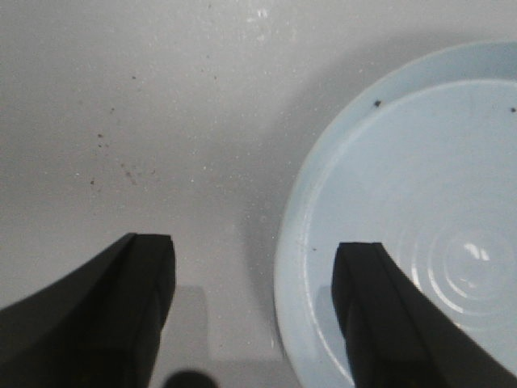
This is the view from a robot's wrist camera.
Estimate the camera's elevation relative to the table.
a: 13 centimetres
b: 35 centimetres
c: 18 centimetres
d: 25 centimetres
c: 18 centimetres
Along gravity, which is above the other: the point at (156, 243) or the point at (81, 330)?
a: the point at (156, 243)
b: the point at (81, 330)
b: the point at (81, 330)
